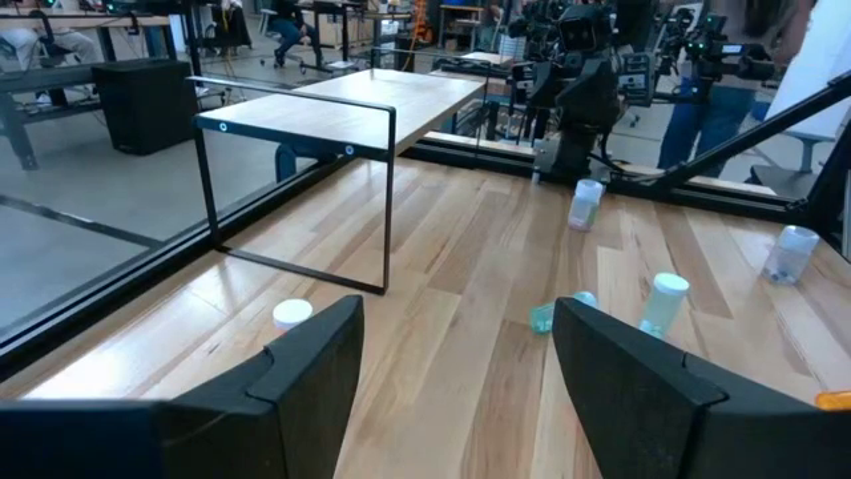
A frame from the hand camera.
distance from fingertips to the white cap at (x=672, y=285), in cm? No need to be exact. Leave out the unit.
31

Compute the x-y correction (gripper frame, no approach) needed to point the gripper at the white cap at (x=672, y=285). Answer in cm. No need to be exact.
19 to the right, 10 down

